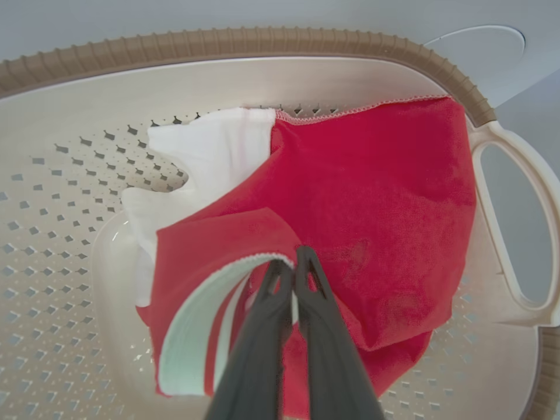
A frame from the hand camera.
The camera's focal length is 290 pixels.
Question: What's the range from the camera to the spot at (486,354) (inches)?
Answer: 5.9in.

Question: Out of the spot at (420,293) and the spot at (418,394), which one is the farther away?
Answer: My answer is the spot at (418,394).

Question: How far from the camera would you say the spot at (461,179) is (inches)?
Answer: About 5.3in.

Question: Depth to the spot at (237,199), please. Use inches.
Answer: 5.4in from the camera.

